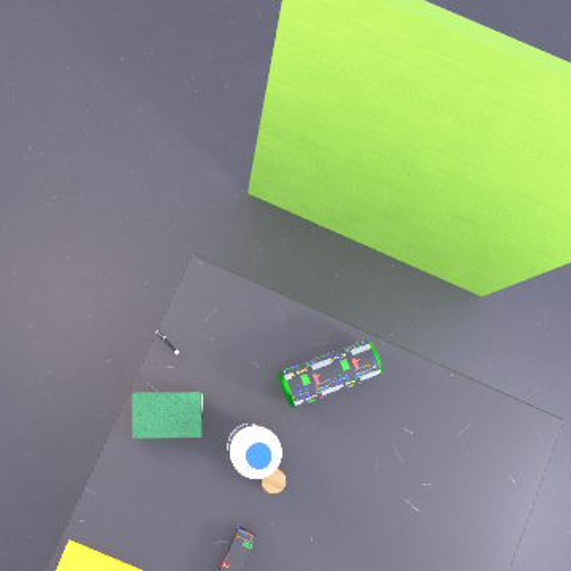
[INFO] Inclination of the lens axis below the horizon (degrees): 79
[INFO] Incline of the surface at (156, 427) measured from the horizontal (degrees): 0
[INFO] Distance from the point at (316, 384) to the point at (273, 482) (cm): 14.3
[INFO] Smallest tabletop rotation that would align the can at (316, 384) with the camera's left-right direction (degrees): 21
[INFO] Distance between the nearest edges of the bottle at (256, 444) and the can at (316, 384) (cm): 4.6
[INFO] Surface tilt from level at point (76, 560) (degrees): 0
